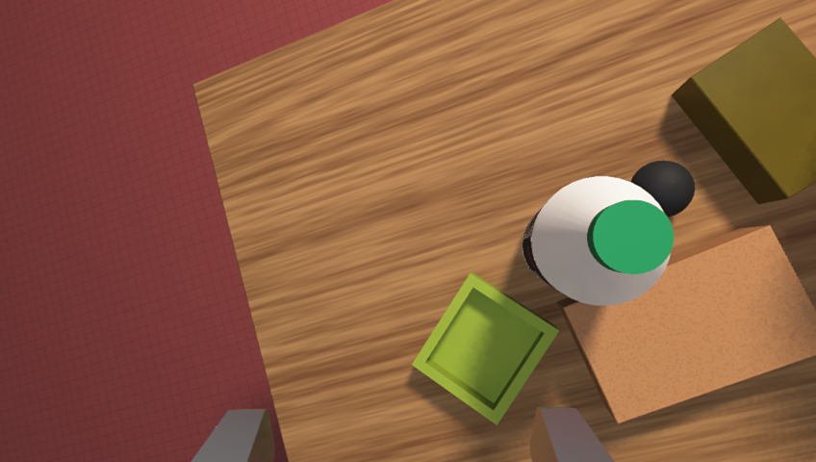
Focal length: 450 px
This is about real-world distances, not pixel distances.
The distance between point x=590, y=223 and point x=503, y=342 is 194 millimetres.
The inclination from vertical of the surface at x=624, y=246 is 90 deg.
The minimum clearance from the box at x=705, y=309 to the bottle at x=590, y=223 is 5 millimetres.
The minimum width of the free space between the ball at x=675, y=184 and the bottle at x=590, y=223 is 22 millimetres.
